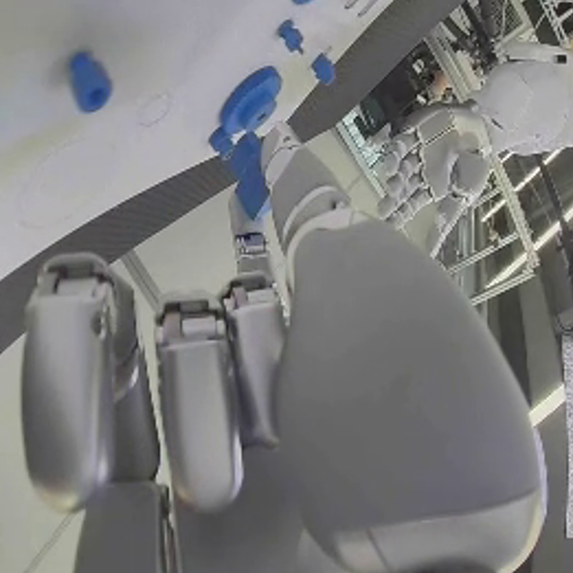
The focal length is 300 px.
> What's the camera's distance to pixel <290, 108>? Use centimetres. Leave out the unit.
36.8
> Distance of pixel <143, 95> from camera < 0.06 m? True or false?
false
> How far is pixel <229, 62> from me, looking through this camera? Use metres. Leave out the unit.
0.181
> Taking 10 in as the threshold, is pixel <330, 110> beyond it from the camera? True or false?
true
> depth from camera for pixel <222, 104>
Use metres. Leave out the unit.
0.229
